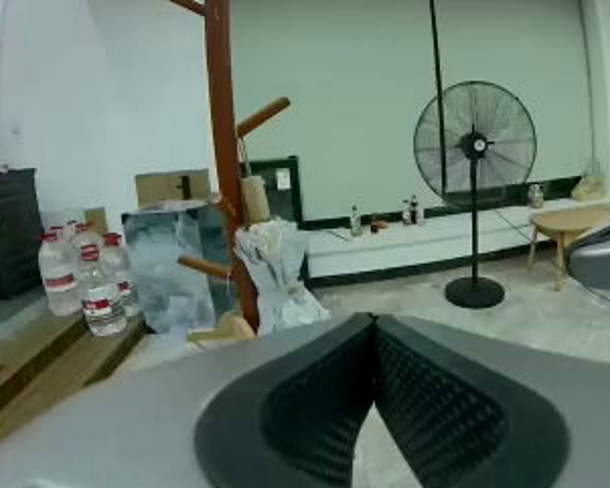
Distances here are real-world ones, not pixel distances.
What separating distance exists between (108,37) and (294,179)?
6.466 ft

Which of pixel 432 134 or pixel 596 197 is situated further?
pixel 596 197

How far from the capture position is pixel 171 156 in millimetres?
2152

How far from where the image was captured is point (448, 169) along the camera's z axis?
1.721m

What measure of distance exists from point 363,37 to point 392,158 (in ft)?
3.263

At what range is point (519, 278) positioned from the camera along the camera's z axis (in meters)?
1.931

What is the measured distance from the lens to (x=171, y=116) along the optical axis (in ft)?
6.762

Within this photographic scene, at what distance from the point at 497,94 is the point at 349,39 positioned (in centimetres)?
122.7

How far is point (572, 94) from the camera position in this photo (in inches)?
75.68

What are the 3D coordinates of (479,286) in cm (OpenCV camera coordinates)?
(116.9, 33.6, 190.3)

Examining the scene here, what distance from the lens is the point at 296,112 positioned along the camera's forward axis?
7.126 ft

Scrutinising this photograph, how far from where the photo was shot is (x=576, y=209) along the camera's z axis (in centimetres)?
178.7

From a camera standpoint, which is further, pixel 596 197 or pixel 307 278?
pixel 596 197

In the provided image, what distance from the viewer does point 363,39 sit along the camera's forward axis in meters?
1.953

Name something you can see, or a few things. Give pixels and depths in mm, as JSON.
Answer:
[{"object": "stand", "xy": [221, 67], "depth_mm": 350}]

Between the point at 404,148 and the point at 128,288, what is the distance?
7.201ft

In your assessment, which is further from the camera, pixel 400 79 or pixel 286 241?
pixel 400 79

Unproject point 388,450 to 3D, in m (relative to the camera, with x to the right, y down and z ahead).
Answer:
(0.287, 0.831, 1.115)
